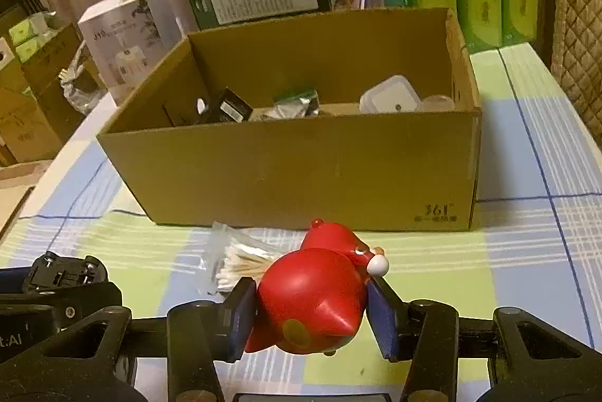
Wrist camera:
Prompt: If the photo were rotated a quarter turn clockwise, would the cardboard box at (405, 170) end up nearer the bottom or top?
Response: bottom

Prompt: If told to leave out the wider object, which of the red toy or the cardboard box at (405, 170) would you keep?
Response: the red toy

Prompt: If you stood in front of the camera looking at it, would the cardboard box at (405, 170) be on your left?
Response: yes

